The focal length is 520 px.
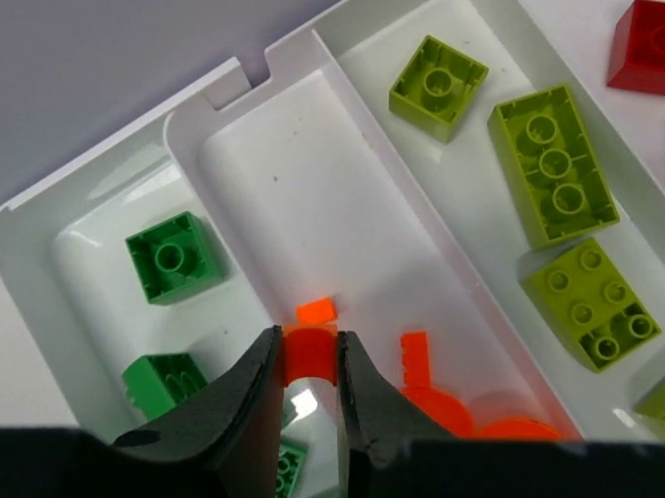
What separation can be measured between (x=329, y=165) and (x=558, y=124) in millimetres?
103

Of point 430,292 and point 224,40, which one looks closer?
point 224,40

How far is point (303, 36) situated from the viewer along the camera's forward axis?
0.231 m

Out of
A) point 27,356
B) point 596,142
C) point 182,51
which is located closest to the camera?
point 182,51

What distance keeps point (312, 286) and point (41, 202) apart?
12.5cm

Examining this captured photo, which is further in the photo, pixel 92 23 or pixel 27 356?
pixel 27 356

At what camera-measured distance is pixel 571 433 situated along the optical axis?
20.1 centimetres

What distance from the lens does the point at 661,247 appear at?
0.223m

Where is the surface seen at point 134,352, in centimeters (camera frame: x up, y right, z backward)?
(-5.0, -9.5, -24.5)

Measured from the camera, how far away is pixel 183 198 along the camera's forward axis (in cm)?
25.5

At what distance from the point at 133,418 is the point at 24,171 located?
0.389ft

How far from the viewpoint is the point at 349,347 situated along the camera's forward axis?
0.400 feet

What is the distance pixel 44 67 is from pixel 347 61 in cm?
13.6

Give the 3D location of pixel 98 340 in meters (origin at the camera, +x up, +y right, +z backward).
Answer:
(-0.044, -0.112, -0.246)

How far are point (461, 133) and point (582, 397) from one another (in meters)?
0.131

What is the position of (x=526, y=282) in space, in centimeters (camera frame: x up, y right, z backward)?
(-1.5, 8.4, -22.4)

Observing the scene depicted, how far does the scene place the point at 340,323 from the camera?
237 mm

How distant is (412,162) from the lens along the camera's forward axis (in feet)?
0.808

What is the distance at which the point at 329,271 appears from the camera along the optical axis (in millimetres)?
242

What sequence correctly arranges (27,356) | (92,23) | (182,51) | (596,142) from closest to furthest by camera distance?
(92,23)
(182,51)
(596,142)
(27,356)

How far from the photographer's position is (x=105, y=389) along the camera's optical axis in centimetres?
23.4

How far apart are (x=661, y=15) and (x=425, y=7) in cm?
10.3
